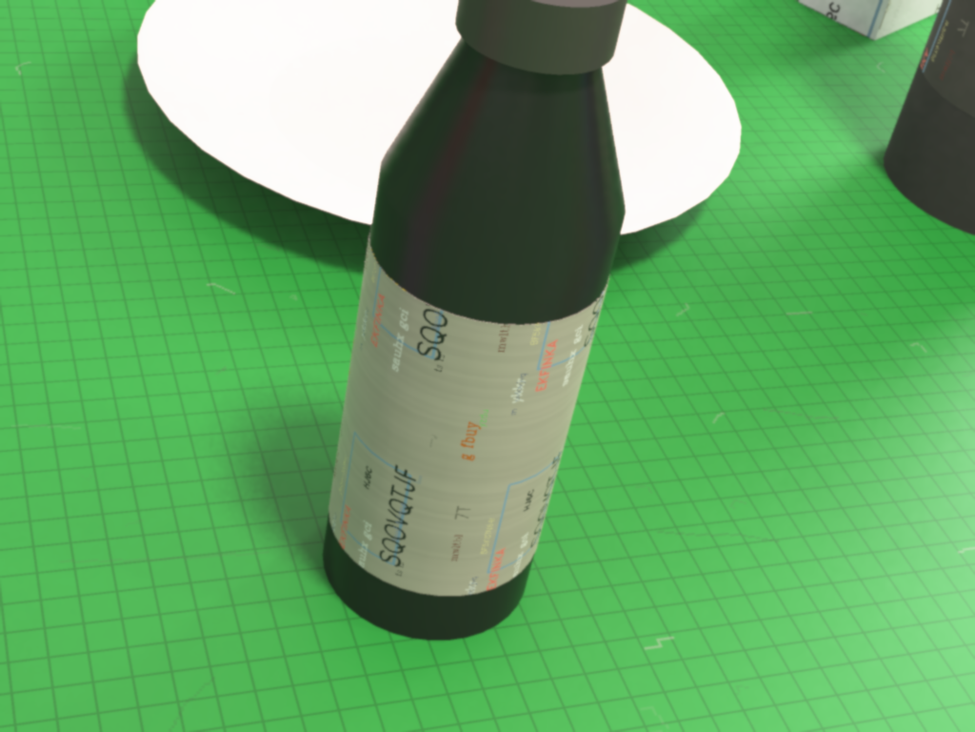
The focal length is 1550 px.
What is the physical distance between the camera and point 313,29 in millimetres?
556

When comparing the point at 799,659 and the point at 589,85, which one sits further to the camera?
the point at 799,659

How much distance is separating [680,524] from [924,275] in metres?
0.164

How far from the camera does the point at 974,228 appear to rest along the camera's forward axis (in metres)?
0.534

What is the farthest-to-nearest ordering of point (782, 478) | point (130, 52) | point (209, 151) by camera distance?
point (130, 52) > point (209, 151) > point (782, 478)

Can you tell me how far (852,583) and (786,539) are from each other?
0.020 m

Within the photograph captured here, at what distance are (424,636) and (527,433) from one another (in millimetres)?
62

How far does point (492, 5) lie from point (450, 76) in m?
0.020

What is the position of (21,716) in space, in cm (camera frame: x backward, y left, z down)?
(-31.6, 9.5, 7.1)

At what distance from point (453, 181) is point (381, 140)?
9.09 inches

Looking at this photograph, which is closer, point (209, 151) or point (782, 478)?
point (782, 478)

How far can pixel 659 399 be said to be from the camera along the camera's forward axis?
0.433 metres

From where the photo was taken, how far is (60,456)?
376mm

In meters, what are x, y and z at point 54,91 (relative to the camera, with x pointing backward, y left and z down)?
(-0.505, 0.141, -0.089)

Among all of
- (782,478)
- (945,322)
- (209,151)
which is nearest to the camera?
(782,478)

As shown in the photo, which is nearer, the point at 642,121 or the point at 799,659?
the point at 799,659

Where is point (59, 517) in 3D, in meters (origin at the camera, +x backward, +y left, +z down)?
(-0.360, 0.100, 0.035)

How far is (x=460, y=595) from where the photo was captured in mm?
342

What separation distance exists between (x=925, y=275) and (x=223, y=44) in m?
0.247

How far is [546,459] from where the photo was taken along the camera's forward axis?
0.328 metres

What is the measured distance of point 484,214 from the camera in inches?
11.14

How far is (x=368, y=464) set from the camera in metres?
0.327

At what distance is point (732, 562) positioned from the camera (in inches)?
15.23
